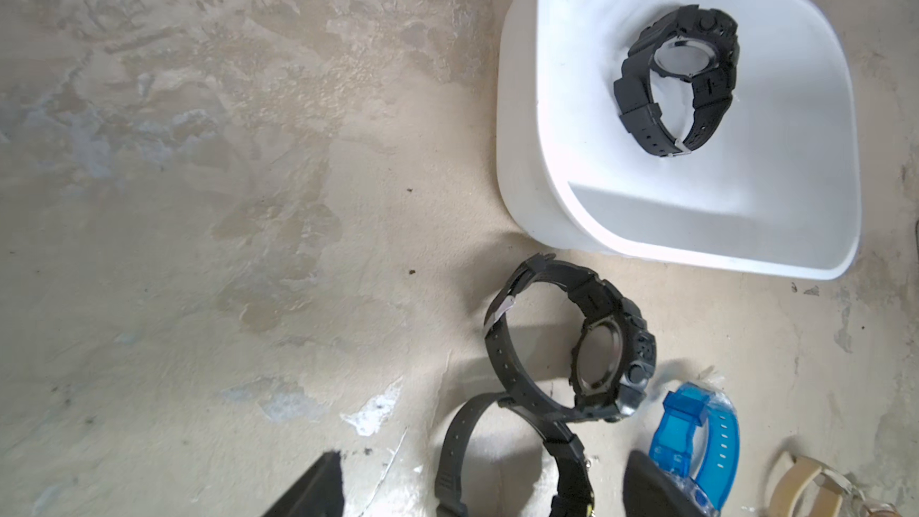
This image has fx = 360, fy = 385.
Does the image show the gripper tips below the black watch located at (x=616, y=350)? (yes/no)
Yes.
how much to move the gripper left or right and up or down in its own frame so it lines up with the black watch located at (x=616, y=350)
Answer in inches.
Aligning the claw with the black watch located at (x=616, y=350) in the tool frame takes 2.5 in to the right and 0.9 in down.
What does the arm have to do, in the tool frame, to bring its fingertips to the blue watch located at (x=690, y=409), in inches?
In gripper coordinates, the offset from the fingertips to the blue watch located at (x=690, y=409) is 4.8 in to the right, 3.1 in down and 3.5 in forward.
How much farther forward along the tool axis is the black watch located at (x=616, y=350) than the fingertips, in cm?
Looks like 7.1 cm.
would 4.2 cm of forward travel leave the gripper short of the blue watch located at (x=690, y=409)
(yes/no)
yes
